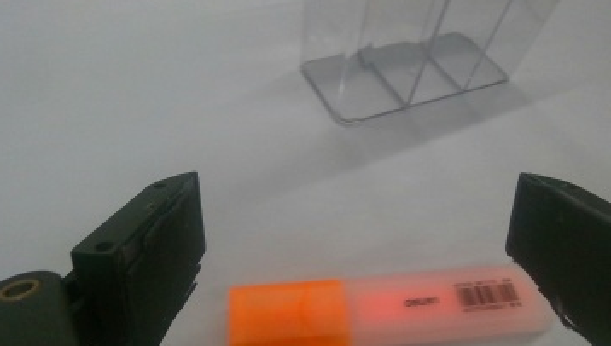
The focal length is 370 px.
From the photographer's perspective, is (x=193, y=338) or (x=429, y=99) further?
(x=429, y=99)

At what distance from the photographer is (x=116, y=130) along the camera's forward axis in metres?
0.19

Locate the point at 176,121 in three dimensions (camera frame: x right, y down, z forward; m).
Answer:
(-0.067, -0.026, 0.196)

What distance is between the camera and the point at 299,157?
0.19m

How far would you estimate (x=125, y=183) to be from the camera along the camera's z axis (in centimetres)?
17.0

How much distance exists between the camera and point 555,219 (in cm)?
8.0

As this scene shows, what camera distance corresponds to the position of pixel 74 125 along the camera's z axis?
0.19 metres

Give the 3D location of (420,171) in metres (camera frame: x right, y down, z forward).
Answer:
(0.058, -0.001, 0.186)

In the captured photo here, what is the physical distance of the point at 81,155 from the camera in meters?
0.18

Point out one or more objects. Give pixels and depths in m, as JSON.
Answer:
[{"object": "orange-capped highlighter", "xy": [386, 314], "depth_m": 0.124}]

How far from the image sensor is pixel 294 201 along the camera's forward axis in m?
0.17

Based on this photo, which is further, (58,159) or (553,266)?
(58,159)

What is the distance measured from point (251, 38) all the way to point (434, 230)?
16.9 centimetres

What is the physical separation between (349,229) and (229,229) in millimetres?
52

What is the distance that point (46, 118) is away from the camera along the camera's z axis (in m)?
0.19

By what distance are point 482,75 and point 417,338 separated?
16.3 centimetres

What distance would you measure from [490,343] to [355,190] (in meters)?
0.08

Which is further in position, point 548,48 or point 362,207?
point 548,48
